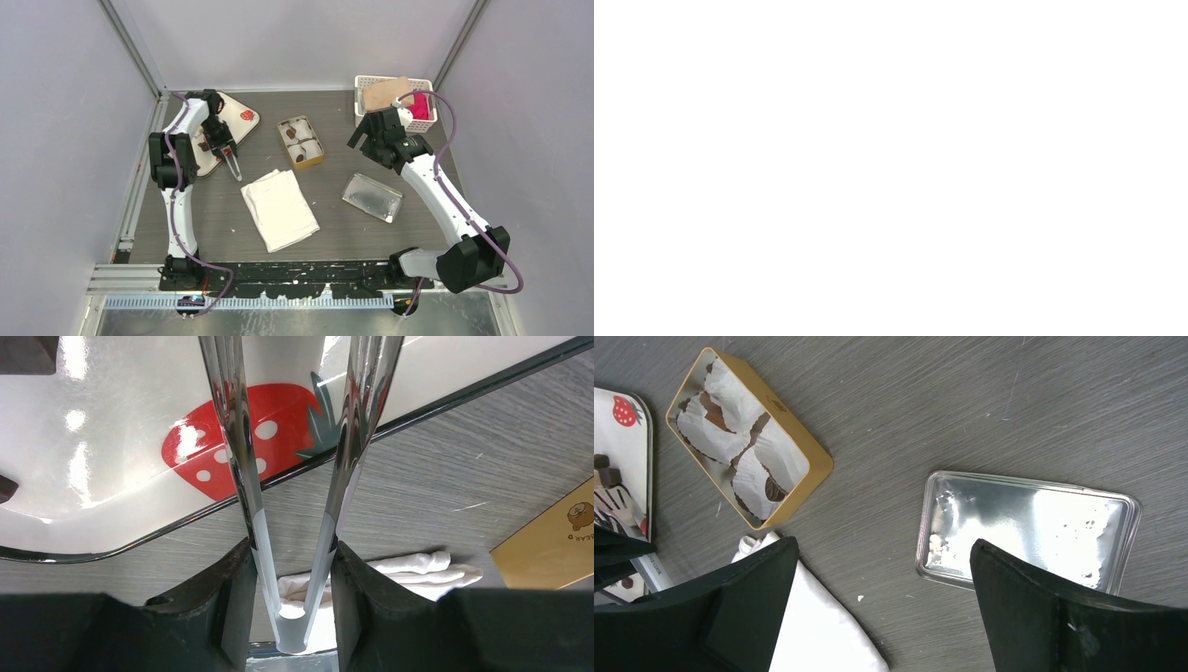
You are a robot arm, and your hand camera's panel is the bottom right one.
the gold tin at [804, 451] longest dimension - 20.5 cm.
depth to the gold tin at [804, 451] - 31.9 cm.
